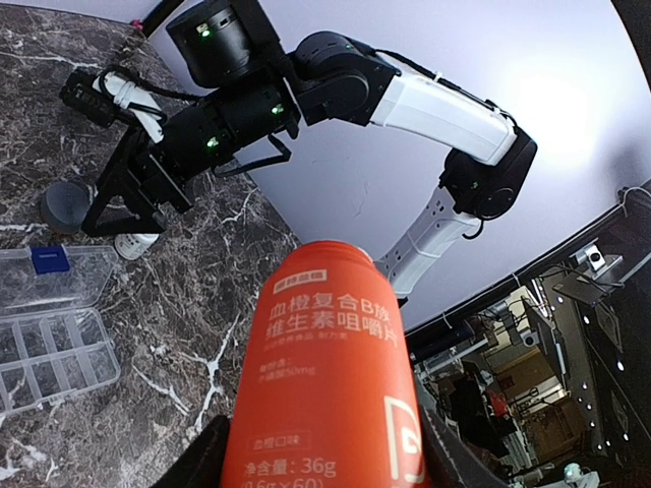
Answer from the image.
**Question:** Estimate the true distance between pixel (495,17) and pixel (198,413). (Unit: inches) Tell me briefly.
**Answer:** Going straight from pixel (495,17) to pixel (198,413) covers 33.3 in.

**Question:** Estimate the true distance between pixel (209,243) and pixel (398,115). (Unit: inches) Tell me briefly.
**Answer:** Going straight from pixel (209,243) to pixel (398,115) covers 12.1 in.

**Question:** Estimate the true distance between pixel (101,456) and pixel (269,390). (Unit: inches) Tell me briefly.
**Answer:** Going straight from pixel (101,456) to pixel (269,390) covers 9.2 in.

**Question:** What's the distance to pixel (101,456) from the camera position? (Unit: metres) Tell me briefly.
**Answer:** The distance from the camera to pixel (101,456) is 0.196 m.

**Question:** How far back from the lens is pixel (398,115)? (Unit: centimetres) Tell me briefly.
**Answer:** Pixel (398,115) sits 28.4 cm from the camera.

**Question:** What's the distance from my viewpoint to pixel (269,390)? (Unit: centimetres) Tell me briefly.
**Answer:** From where the picture was taken, pixel (269,390) is about 7.5 cm away.

